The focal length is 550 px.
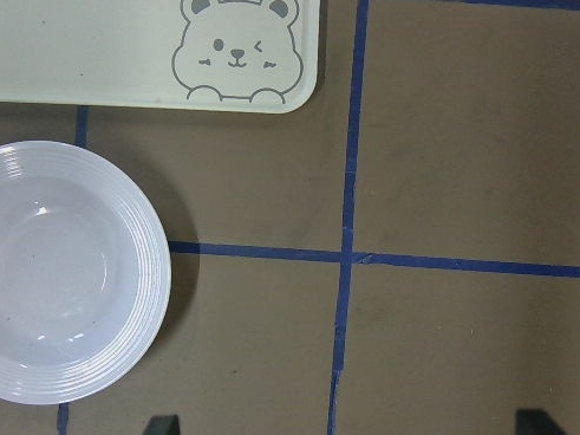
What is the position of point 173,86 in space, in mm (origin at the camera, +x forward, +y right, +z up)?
(496, -105, 117)

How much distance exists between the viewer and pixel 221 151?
0.498 metres

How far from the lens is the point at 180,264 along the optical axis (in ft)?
1.640

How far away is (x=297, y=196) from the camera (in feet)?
1.628

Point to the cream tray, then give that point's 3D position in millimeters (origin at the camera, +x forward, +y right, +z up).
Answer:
(65, 26), at (498, -201, 171)

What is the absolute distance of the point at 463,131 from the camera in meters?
0.492

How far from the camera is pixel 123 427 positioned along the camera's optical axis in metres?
0.502

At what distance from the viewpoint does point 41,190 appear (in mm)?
483

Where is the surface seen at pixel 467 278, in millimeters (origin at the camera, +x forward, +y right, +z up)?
(493, 162, -56)

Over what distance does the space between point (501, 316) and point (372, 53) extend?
0.873ft

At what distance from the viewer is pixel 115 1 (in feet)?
1.630

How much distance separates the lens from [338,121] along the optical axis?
1.622 feet

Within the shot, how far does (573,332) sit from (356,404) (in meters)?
0.210

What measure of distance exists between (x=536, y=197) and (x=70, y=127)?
428 millimetres

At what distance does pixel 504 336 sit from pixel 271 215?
24.1 cm

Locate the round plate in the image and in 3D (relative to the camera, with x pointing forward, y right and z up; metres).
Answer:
[41,271], at (0.498, -0.223, -0.048)
